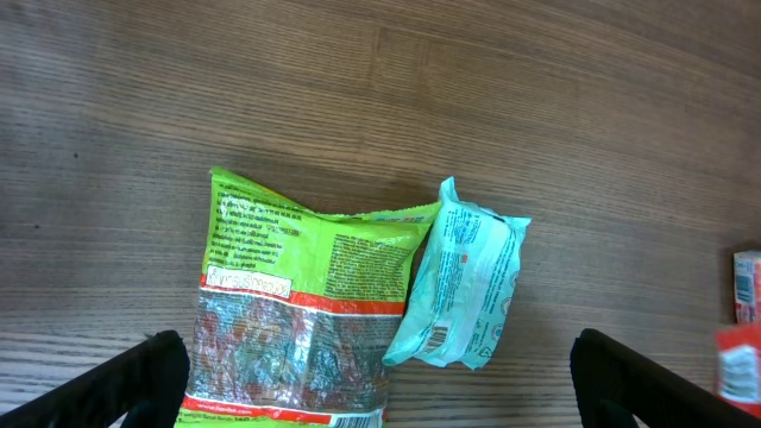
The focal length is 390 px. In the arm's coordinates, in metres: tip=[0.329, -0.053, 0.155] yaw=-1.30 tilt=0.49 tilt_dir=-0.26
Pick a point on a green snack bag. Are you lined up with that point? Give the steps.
Green snack bag: at (304, 277)
Where the gripper would land: (317, 263)
Gap right in the image ≈ -0.007 m
Gap up in the image ≈ -0.008 m
Image right, in the arm's axes = (cos(yaw), sin(yaw)) = (cos(-1.30), sin(-1.30)) = (0.267, -0.964)
Image up, in the arm's axes = (-sin(yaw), cos(yaw)) = (0.964, 0.267)
Move = gap right × image right + gap up × image up = -0.007 × (0.267, -0.964) + (-0.008) × (0.964, 0.267) = (-0.010, 0.005) m
New position = tip + move = (0.329, -0.053) + (-0.010, 0.005) = (0.319, -0.048) m
Distance to move = √((-0.010)² + 0.005²) = 0.011 m
Lined up (within 0.02 m)? 0.011 < 0.02, so yes
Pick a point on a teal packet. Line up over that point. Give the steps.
Teal packet: at (453, 322)
Where the gripper would land: (317, 263)
Gap right in the image ≈ 0.086 m
Gap up in the image ≈ -0.041 m
Image right, in the arm's axes = (cos(yaw), sin(yaw)) = (cos(-1.30), sin(-1.30)) = (0.267, -0.964)
Image up, in the arm's axes = (-sin(yaw), cos(yaw)) = (0.964, 0.267)
Move = gap right × image right + gap up × image up = 0.086 × (0.267, -0.964) + (-0.041) × (0.964, 0.267) = (-0.017, -0.094) m
New position = tip + move = (0.329, -0.053) + (-0.017, -0.094) = (0.312, -0.147) m
Distance to move = √((-0.017)² + (-0.094)²) = 0.096 m
Already lined up (within 0.02 m)? 0.096 ≥ 0.02, so no
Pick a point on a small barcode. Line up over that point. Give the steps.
Small barcode: at (436, 339)
Where the gripper would land: (317, 263)
Gap right in the image ≈ 0.075 m
Gap up in the image ≈ -0.050 m
Image right, in the arm's axes = (cos(yaw), sin(yaw)) = (cos(-1.30), sin(-1.30)) = (0.267, -0.964)
Image up, in the arm's axes = (-sin(yaw), cos(yaw)) = (0.964, 0.267)
Move = gap right × image right + gap up × image up = 0.075 × (0.267, -0.964) + (-0.050) × (0.964, 0.267) = (-0.028, -0.086) m
New position = tip + move = (0.329, -0.053) + (-0.028, -0.086) = (0.301, -0.139) m
Distance to move = √((-0.028)² + (-0.086)²) = 0.090 m
Already lined up (within 0.02 m)? 0.090 ≥ 0.02, so no
